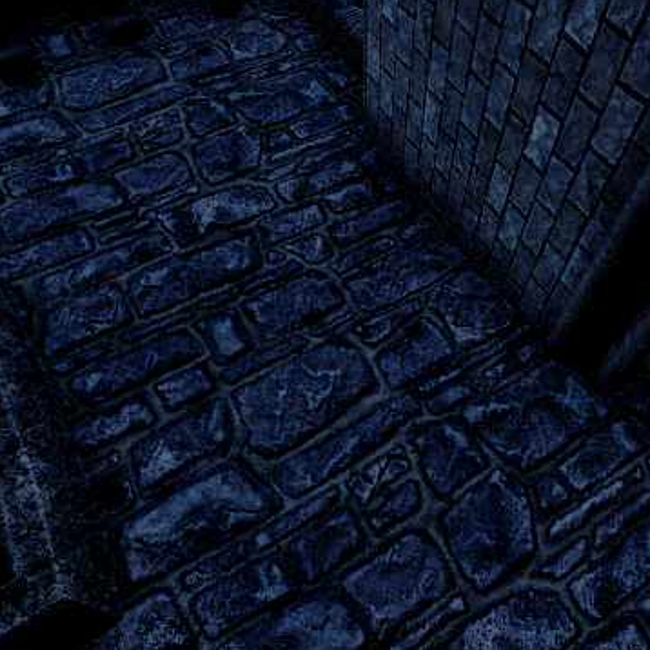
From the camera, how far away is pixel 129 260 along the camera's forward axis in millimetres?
4502

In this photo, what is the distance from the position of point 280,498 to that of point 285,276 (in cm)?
159

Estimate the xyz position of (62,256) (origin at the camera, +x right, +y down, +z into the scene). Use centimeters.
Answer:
(-188, -50, 455)

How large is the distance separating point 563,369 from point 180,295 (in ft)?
9.03

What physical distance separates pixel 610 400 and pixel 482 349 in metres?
0.93

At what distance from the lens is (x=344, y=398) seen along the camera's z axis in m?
3.86

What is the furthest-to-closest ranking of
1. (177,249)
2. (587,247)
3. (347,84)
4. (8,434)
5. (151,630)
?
(347,84) > (177,249) > (8,434) > (151,630) > (587,247)

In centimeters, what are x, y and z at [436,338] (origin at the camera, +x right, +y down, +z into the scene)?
(80, 9, 402)

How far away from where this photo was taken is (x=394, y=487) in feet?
11.6

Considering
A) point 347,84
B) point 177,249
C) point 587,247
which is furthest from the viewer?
point 347,84

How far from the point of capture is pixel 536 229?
3395mm

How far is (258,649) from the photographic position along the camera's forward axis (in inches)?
126

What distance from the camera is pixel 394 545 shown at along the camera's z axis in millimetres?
3391

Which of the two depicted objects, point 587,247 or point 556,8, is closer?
point 556,8

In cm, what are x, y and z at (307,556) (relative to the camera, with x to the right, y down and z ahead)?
(-8, 132, 340)

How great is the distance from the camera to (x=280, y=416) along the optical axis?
12.6 ft

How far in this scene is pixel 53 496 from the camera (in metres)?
3.50

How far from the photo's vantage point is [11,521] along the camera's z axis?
340 cm

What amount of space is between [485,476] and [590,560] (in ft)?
2.49

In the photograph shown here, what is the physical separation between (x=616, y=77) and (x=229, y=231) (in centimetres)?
300

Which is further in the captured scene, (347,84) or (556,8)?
(347,84)

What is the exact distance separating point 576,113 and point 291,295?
2.31 meters

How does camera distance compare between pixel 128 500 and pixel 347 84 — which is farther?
pixel 347 84
